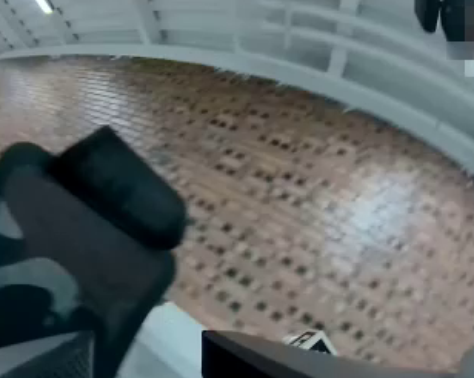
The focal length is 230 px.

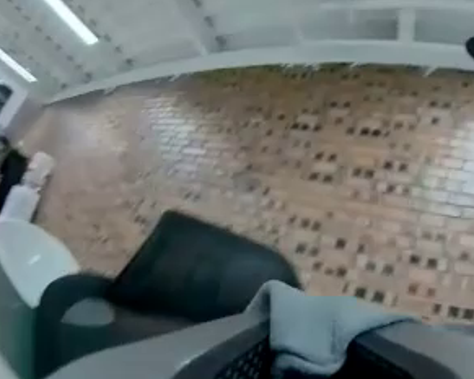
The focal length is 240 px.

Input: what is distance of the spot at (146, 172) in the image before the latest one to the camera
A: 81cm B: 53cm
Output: B: 53cm
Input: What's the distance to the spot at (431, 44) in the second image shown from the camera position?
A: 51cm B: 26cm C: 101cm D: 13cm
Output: C: 101cm
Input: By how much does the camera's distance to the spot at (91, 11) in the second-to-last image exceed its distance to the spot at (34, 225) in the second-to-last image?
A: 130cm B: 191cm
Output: B: 191cm
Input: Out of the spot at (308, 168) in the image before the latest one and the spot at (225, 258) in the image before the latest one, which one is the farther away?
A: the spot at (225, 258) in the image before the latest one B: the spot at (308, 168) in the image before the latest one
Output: B: the spot at (308, 168) in the image before the latest one
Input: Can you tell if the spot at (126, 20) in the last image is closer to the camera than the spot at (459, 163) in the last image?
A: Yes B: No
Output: B: No
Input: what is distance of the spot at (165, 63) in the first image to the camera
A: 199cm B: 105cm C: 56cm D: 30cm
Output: A: 199cm
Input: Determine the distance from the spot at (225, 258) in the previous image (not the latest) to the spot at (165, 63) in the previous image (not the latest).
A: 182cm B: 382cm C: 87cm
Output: A: 182cm
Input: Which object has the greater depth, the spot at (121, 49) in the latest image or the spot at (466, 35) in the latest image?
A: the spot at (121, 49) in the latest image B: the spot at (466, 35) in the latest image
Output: A: the spot at (121, 49) in the latest image
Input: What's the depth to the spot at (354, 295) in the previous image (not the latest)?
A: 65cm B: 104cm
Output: B: 104cm
